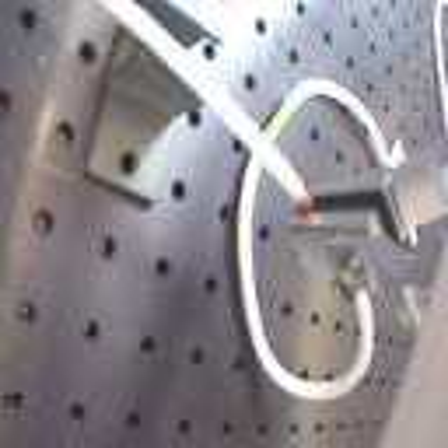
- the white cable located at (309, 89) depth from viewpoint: 18.7 centimetres.
